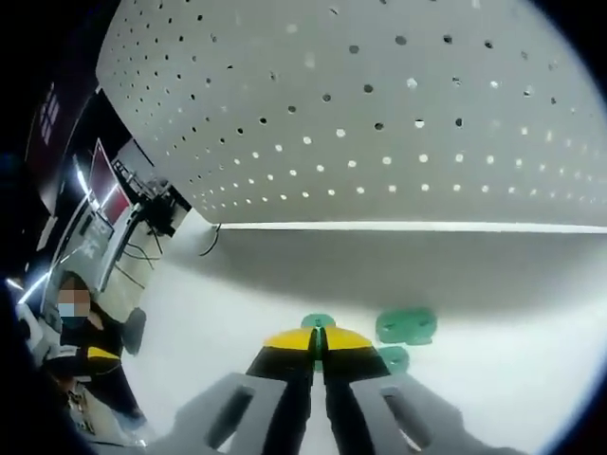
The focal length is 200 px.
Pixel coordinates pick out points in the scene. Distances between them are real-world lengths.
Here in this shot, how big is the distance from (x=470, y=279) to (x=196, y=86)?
0.266 metres

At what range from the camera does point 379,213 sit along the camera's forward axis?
0.172m

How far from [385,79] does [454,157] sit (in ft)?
0.220

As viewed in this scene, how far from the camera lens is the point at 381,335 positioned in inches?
4.99

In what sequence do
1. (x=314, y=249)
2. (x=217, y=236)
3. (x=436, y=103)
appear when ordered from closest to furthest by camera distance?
1. (x=436, y=103)
2. (x=314, y=249)
3. (x=217, y=236)

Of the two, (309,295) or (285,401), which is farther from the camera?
(309,295)

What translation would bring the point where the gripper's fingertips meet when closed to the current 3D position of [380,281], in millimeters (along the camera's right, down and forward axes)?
(42, -16, 29)

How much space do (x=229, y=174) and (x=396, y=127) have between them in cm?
16.3

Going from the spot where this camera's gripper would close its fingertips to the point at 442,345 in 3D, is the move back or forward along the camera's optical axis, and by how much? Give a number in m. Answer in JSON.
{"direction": "back", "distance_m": 0.024}

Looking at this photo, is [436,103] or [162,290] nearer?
[436,103]

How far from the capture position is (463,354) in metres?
0.092

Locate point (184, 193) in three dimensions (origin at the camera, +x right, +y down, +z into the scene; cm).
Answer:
(-20.0, -6.0, 25.5)

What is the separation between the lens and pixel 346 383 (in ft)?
0.178

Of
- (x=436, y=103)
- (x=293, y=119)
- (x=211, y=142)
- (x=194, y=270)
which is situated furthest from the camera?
(x=194, y=270)

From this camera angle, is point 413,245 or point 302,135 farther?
point 413,245

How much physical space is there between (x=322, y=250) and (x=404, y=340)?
0.381ft

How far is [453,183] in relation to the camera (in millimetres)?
117

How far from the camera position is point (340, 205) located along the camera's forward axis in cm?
18.0

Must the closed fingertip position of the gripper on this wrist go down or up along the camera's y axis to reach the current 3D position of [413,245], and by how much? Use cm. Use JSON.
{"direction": "up", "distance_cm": 4.5}

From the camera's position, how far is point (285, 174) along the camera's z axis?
0.168m

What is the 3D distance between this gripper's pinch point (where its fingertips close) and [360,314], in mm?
32

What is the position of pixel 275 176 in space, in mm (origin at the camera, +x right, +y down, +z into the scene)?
(-36, -51, 173)

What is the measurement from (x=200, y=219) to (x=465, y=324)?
17.92 inches

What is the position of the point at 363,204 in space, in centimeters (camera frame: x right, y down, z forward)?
(4.1, -2.5, 16.9)

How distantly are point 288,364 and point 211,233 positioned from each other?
0.306 meters

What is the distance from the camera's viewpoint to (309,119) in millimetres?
117

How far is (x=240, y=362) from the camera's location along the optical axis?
6.04 inches
